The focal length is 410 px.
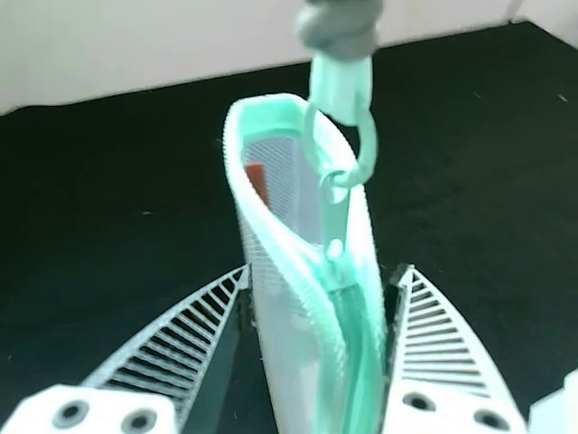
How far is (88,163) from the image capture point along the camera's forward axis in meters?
0.45

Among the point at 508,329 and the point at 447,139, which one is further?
the point at 447,139

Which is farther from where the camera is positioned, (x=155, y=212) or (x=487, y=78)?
(x=487, y=78)

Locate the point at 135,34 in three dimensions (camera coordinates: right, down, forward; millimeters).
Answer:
(-199, -235, 531)

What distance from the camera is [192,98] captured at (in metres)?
0.54

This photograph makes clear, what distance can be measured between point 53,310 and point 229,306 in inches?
11.44

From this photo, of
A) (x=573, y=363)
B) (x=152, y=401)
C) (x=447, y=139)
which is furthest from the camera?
(x=447, y=139)

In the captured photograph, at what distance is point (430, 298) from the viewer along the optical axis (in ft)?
0.37

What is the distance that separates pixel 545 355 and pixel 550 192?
0.20 meters

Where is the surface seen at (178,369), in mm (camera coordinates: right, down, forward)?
(-24, 34, 90)

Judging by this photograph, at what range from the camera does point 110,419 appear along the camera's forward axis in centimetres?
7.0

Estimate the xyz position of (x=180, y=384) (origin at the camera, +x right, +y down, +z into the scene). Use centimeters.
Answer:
(-2.3, 3.5, 8.6)

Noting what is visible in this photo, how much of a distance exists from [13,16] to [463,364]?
578 mm

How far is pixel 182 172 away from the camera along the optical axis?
44.8 cm

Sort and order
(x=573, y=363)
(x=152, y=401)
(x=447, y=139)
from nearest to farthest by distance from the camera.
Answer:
(x=152, y=401)
(x=573, y=363)
(x=447, y=139)

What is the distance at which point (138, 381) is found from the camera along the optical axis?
86mm

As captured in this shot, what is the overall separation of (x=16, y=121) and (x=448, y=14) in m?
0.64

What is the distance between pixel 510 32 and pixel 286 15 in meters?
0.40

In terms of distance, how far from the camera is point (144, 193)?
42.6cm

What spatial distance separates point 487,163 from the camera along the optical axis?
47.7 cm

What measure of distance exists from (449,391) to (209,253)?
31.7 cm

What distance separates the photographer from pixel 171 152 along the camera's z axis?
1.540 ft

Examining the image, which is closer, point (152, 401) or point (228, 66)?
point (152, 401)
